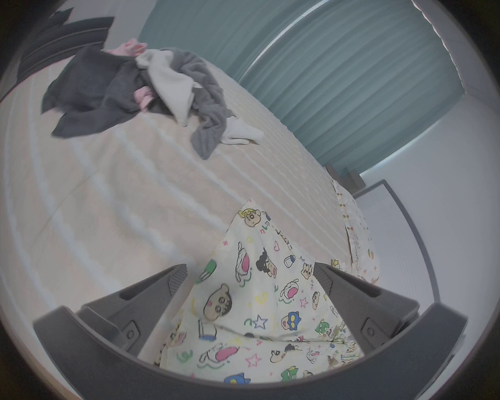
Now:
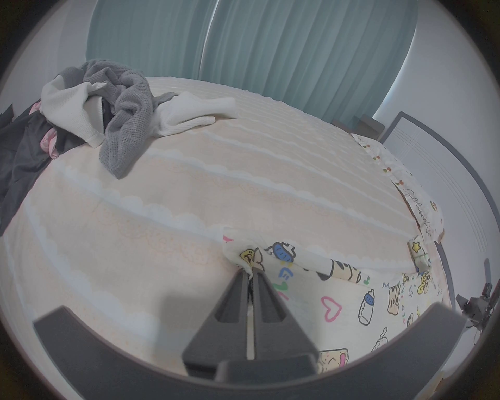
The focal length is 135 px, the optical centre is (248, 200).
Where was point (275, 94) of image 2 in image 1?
[292, 123]
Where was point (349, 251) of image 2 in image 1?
[287, 234]
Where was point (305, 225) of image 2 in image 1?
[272, 214]
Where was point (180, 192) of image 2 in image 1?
[231, 180]
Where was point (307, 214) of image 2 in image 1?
[274, 211]
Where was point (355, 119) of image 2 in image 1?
[345, 170]
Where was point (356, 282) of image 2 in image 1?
[285, 243]
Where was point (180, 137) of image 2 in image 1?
[230, 148]
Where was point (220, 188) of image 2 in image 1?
[245, 185]
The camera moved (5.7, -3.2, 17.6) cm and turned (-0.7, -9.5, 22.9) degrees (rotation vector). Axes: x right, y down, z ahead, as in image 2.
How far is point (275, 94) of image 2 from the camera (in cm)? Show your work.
In image 1: (292, 123)
Lens distortion: too large to triangulate
Estimated depth: about 94.3 cm
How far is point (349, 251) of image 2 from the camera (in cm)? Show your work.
In image 1: (287, 234)
Lens distortion: too large to triangulate
Estimated depth: about 12.4 cm
